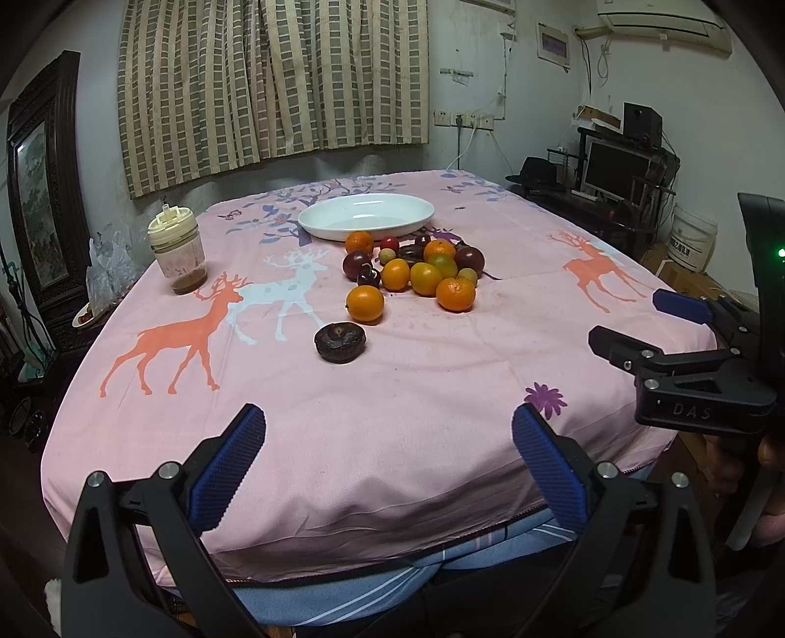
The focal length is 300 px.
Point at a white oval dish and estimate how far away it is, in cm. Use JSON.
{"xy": [380, 213], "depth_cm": 60.0}
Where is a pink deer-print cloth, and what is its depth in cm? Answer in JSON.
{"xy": [388, 455], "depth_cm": 18.4}
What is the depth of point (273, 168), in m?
1.180
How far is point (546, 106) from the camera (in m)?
1.226
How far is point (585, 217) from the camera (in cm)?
102.7
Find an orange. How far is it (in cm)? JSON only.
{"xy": [456, 295], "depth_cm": 31.4}
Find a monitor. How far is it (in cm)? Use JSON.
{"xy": [612, 165], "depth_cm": 111.9}
